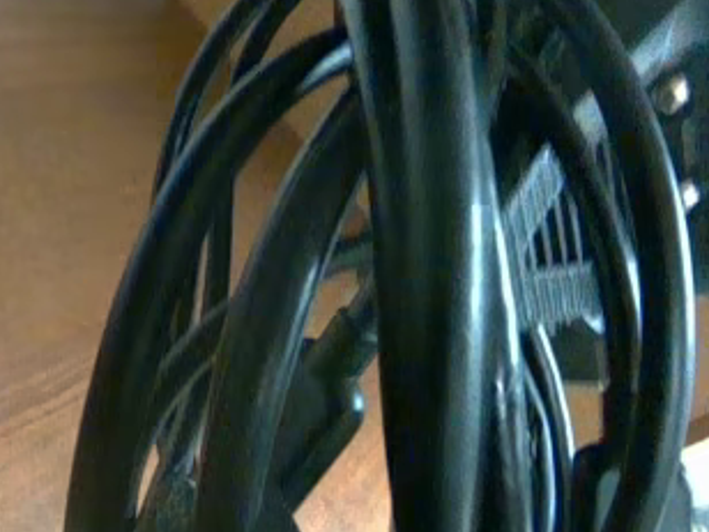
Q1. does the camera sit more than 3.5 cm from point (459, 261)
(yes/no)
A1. Yes

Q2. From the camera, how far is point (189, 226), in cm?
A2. Roughly 9.5 cm

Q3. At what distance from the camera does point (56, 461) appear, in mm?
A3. Roughly 450 mm

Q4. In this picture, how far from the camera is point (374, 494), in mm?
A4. Roughly 659 mm

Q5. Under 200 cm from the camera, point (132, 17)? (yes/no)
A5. Yes

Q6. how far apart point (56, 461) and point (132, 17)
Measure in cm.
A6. Roughly 60.2 cm

